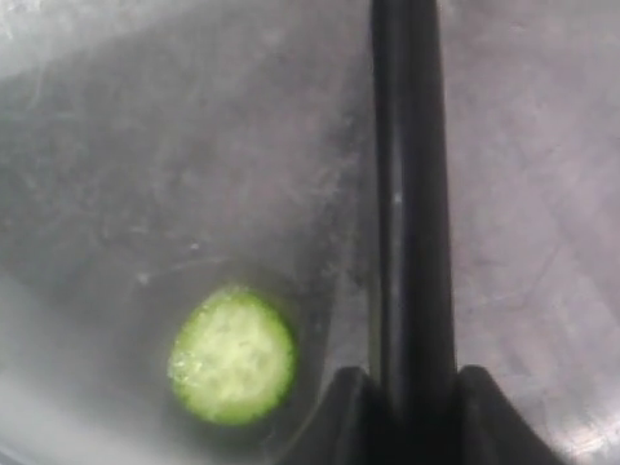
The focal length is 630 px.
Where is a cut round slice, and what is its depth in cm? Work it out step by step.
Pixel: (231, 355)
Edges: (193, 416), (277, 304)
Size in pixels = sqrt((277 - 193)**2 + (416 - 304)**2) = 140 px
True size ~ 2.7 cm
Distance = focal length * true size / size in pixels = 630 * 2.7 / 140 = 12.2 cm
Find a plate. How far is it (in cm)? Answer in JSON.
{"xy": [614, 233], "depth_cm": 13.4}
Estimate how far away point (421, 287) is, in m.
0.107
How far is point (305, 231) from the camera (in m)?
0.129
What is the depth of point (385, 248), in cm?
11.0
